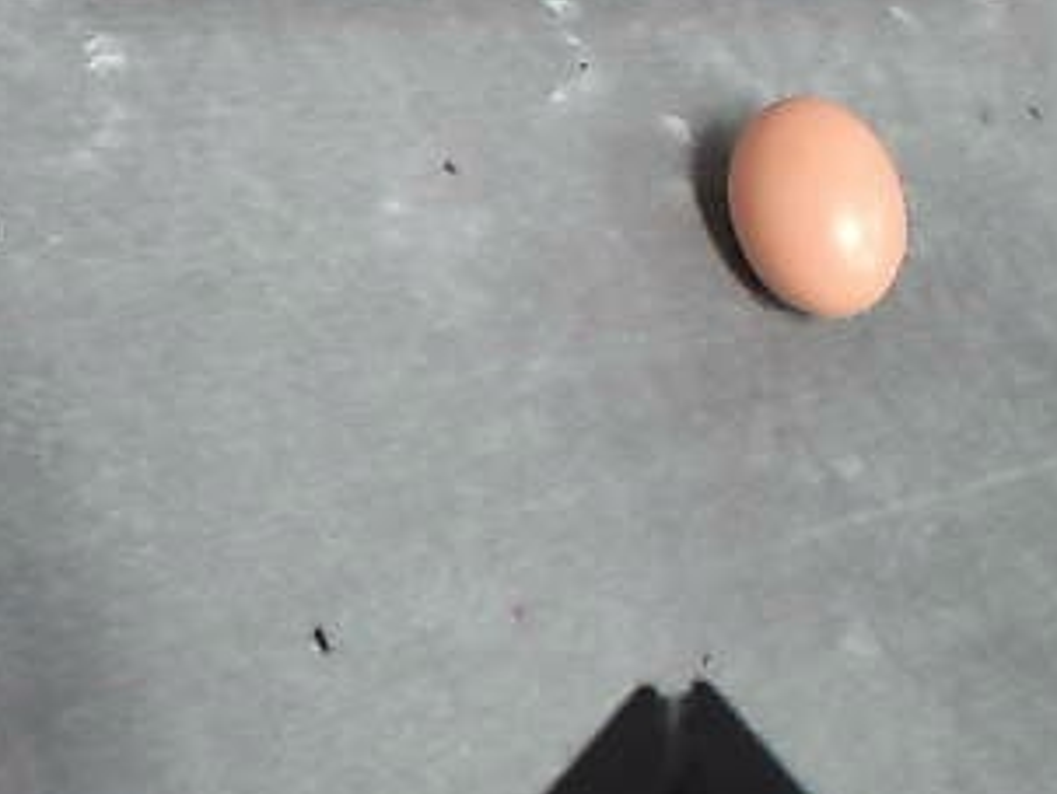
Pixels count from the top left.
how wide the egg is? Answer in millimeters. I'd put it at 46 millimeters.
